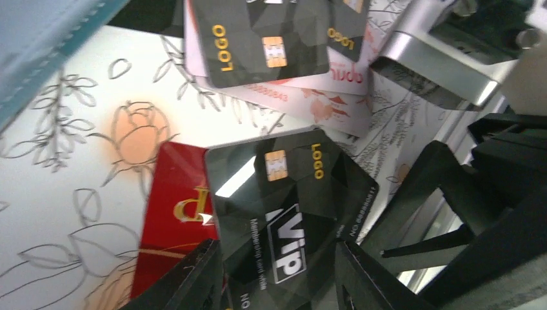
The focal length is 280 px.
Which direction, left or right as seen in the image, should the red card near (179, 225) be nudged to get it farther from the black VIP card near (293, 192)? Answer in JSON. Answer: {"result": "left"}
When shrinking the frame from the right edge only, which survives the crop longest, the red card near (179, 225) or the black VIP card near (293, 192)? Answer in JSON. Answer: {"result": "the red card"}
